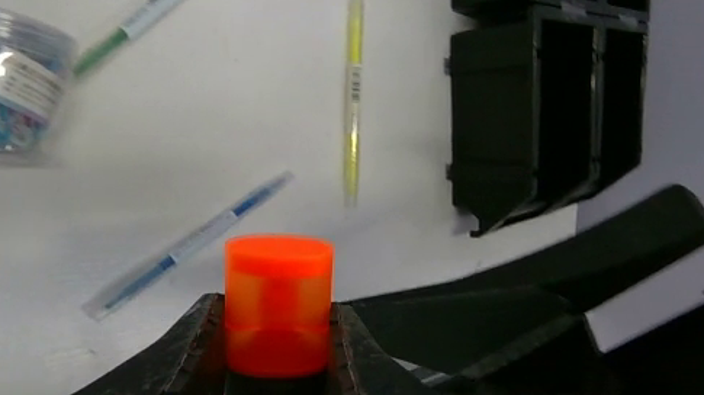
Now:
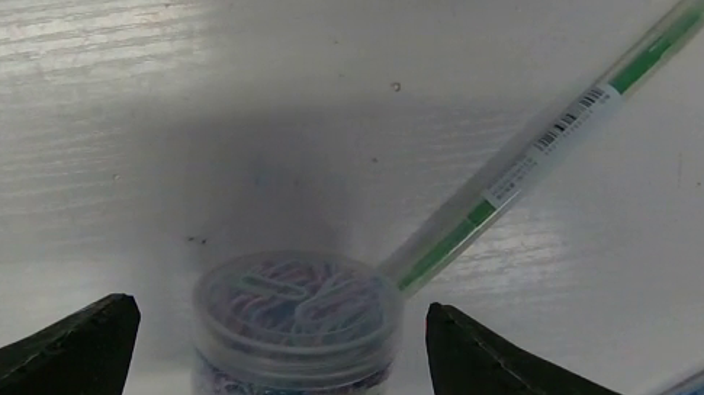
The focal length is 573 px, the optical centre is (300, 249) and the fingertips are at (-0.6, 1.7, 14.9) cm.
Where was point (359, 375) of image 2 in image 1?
[39, 56]
